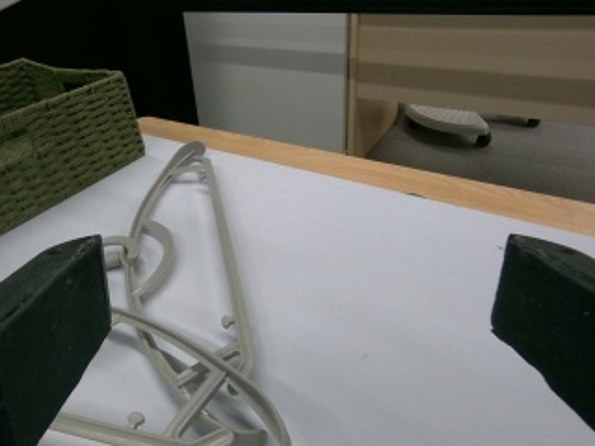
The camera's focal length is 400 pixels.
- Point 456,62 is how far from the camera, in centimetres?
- That's 130.0 cm.
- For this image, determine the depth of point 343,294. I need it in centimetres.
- 33.9 cm from the camera.
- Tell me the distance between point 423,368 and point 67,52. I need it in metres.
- roughly 1.342 m
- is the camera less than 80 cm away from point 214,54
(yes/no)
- no
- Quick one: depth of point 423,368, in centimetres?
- It's roughly 28.1 cm from the lens.
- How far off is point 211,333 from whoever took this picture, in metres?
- Maybe 0.308 m.
